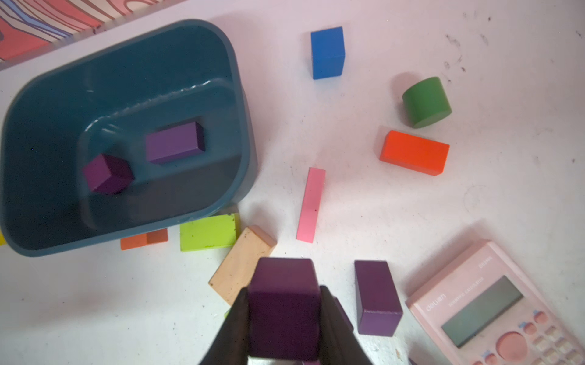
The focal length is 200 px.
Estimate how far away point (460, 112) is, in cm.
19.5
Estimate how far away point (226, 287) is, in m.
0.18
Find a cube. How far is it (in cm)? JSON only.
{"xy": [327, 47], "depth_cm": 19.4}
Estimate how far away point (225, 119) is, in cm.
23.4
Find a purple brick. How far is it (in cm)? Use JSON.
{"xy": [378, 302], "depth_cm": 16.2}
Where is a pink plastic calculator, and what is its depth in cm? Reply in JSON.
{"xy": [480, 309], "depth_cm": 15.8}
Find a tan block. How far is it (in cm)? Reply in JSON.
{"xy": [254, 245], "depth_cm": 18.2}
